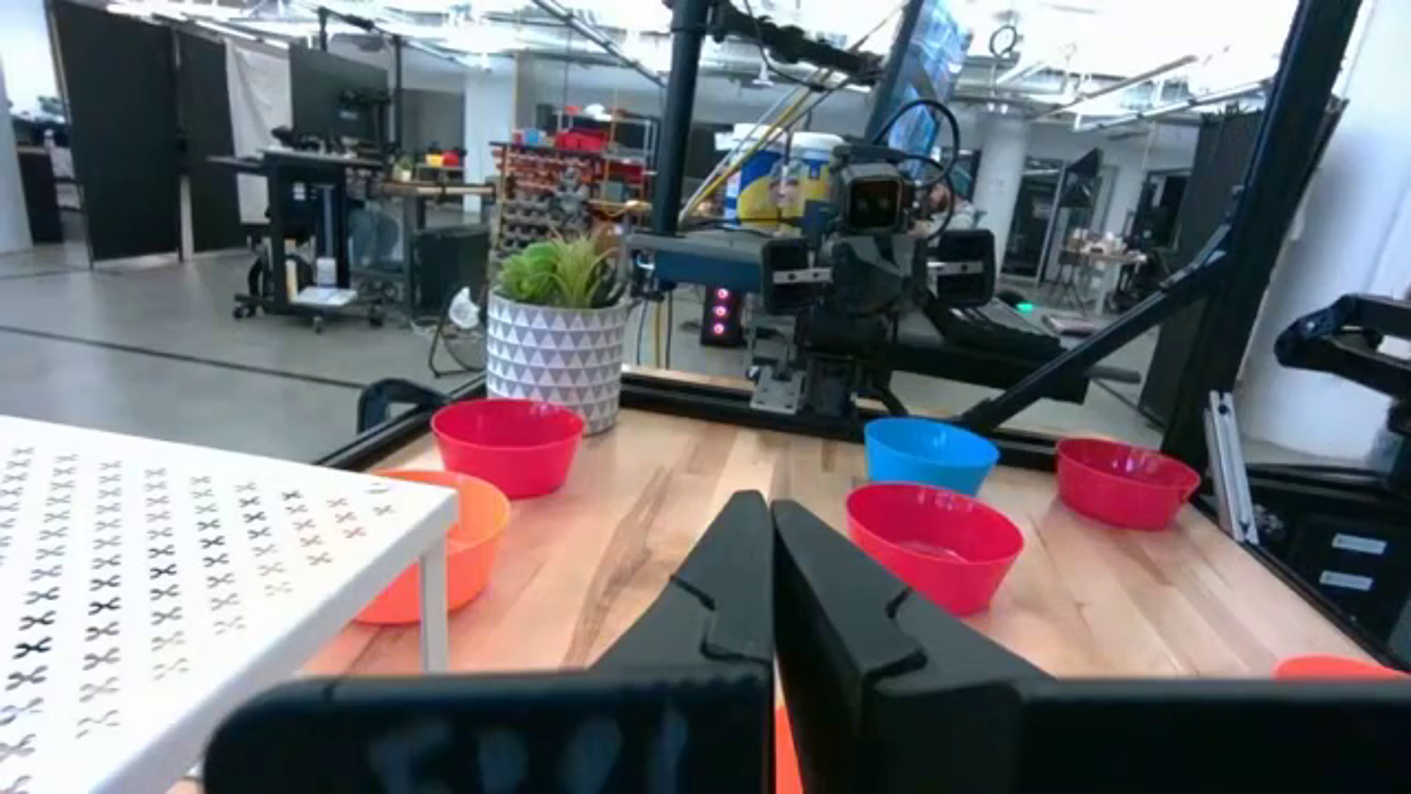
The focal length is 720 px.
> Which is the closer of the two, the green plant @ (561, 276) or the orange bowl @ (481, 506)?
orange bowl
